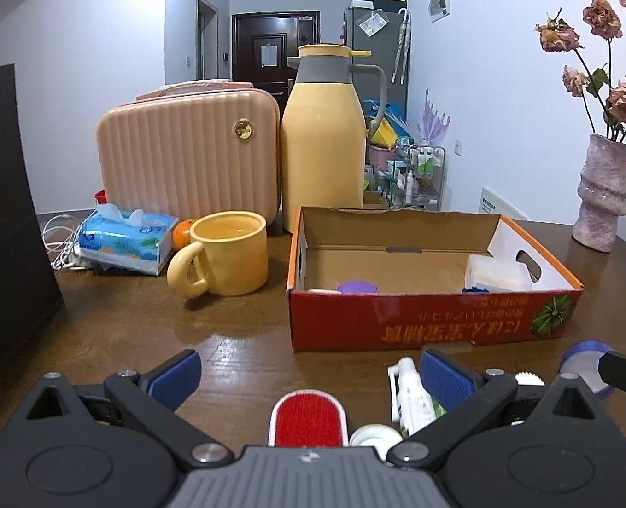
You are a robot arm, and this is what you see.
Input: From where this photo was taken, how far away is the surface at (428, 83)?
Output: About 2.21 metres.
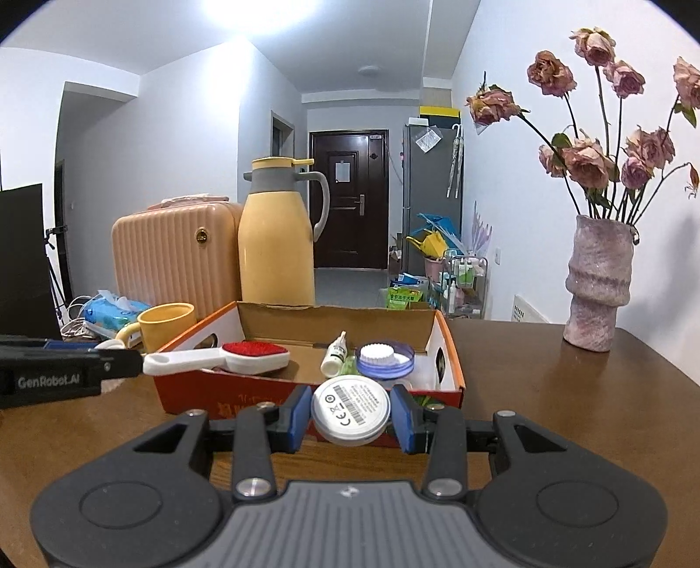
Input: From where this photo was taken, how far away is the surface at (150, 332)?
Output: About 0.41 metres.
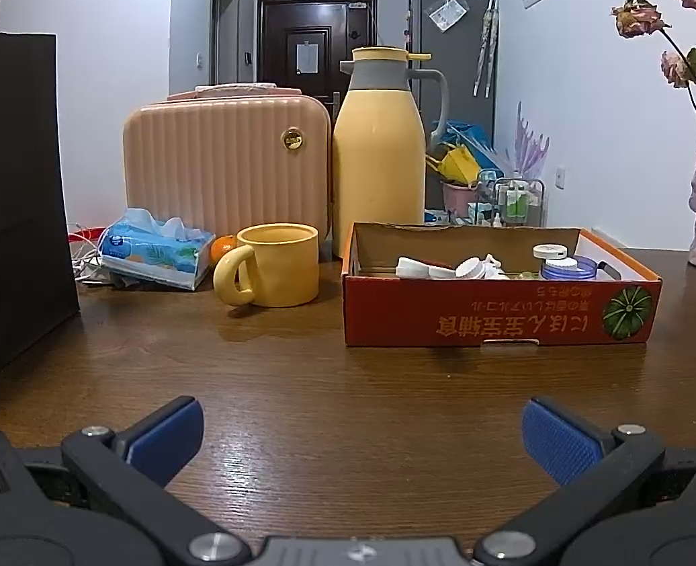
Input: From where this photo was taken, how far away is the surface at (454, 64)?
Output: About 3.00 metres.
